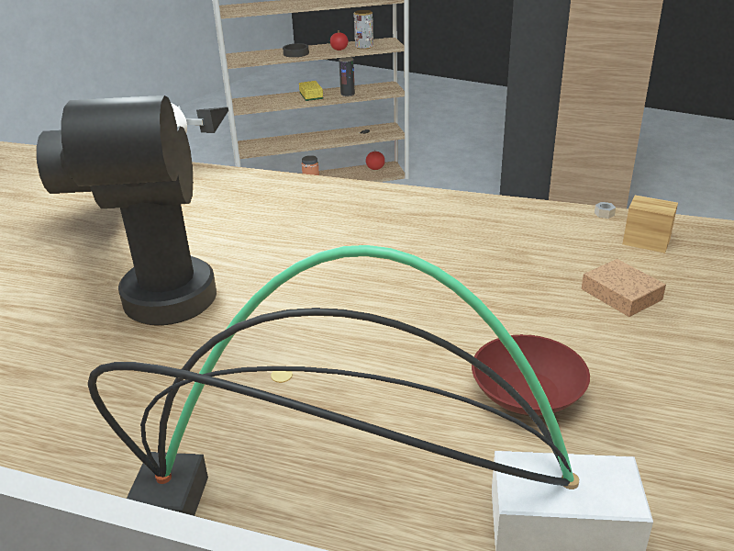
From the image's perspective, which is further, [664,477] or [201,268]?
[201,268]

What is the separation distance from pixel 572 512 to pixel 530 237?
1.759ft

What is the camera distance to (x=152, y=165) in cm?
74.4

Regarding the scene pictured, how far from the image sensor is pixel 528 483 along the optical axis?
60.1 centimetres

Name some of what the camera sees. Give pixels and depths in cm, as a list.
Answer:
- bowl (548, 365): 79.1 cm
- nut (605, 209): 108.3 cm

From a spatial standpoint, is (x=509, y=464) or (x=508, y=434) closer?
(x=509, y=464)

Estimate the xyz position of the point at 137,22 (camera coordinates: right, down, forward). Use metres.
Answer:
(-1.047, -1.151, 3.333)

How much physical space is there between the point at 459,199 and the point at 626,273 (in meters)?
0.321

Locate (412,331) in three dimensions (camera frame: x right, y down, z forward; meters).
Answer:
(0.035, 0.042, 0.560)

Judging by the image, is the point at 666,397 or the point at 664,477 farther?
the point at 666,397

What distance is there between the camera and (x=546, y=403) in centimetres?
55.4

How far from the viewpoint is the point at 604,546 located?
588mm

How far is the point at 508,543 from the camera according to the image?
59.6 cm

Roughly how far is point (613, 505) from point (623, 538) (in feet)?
0.091

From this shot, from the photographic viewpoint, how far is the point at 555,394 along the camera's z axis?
76.2 centimetres

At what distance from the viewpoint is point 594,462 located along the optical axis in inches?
24.33

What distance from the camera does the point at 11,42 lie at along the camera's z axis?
2844 mm

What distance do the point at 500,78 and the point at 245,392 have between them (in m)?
3.533
